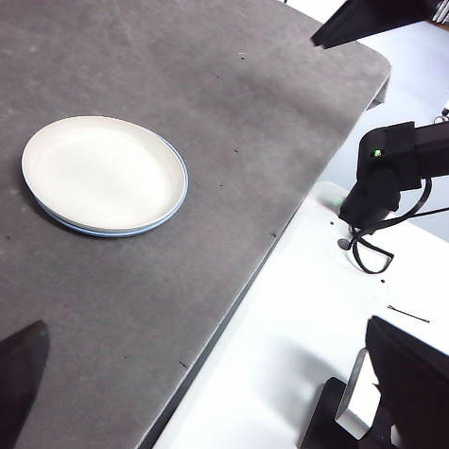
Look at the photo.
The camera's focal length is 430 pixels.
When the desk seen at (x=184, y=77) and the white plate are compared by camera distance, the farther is the desk.
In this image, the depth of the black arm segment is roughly five hundred five millimetres.
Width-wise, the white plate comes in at two hundred five millimetres.
